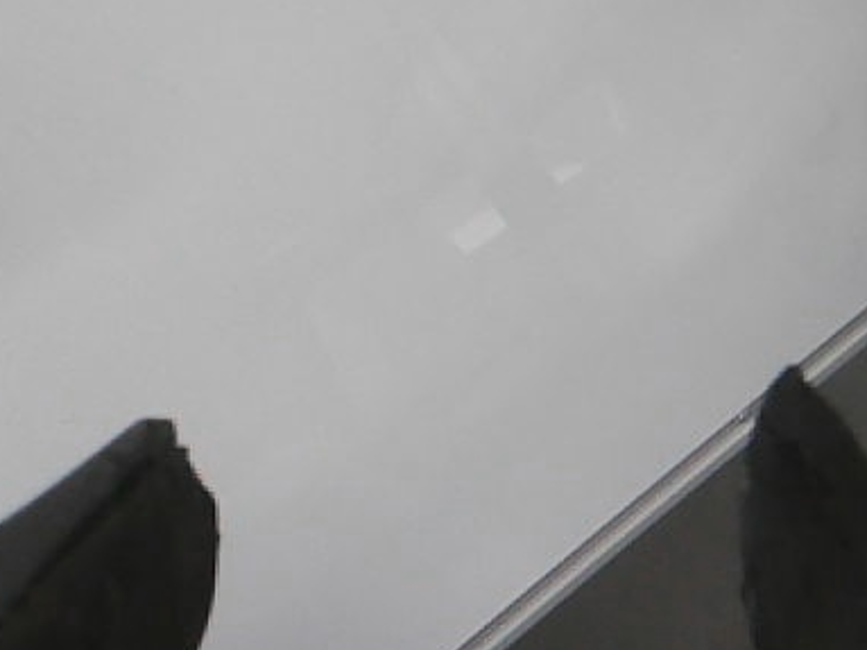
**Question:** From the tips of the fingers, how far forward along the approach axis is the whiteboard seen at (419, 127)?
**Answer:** 23.0 cm

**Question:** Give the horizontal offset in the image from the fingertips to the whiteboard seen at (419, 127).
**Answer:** 1.3 cm left

